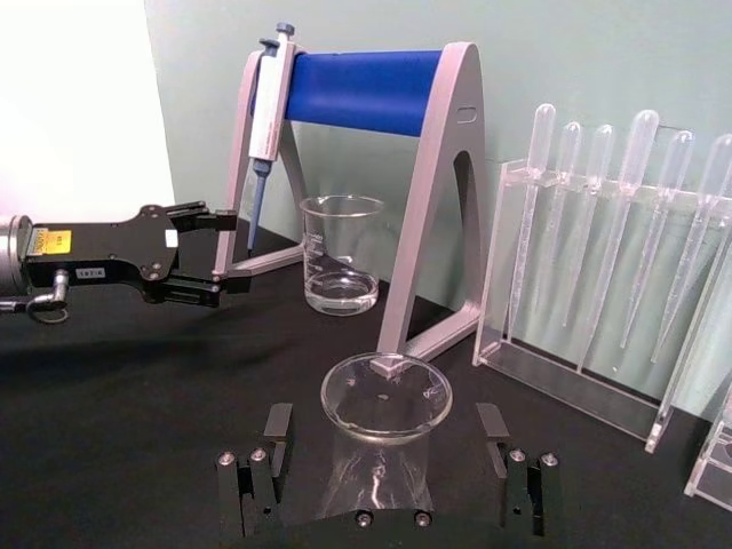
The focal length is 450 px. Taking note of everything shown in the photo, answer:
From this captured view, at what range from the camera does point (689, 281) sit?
1.119ft

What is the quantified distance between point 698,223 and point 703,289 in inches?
2.62

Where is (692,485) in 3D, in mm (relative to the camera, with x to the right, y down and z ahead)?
(214, 137, 291)

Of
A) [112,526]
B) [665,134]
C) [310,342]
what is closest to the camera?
[112,526]

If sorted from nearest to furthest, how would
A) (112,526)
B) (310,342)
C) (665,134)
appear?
1. (112,526)
2. (665,134)
3. (310,342)

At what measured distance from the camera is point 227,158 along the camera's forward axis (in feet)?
2.69

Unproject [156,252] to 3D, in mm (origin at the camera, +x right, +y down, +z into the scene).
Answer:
(-152, -17, 330)

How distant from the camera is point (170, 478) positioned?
29.5cm

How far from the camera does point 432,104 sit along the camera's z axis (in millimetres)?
346

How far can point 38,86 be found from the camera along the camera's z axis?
827 millimetres

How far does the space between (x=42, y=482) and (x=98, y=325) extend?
0.680 ft

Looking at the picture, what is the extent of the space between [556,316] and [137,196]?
3.036 ft

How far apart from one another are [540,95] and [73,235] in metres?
0.39

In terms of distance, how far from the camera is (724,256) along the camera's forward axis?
0.32 m

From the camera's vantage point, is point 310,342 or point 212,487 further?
point 310,342

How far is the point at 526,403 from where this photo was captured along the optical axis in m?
0.37

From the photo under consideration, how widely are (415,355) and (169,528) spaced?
9.14 inches

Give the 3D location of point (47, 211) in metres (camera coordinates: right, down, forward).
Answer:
(-0.641, -0.130, 0.906)

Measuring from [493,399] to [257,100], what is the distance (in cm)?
37.0

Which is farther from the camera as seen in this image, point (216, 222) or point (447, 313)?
point (447, 313)

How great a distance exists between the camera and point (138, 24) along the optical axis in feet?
2.93

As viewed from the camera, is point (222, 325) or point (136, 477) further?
point (222, 325)

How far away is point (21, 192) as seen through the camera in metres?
0.87
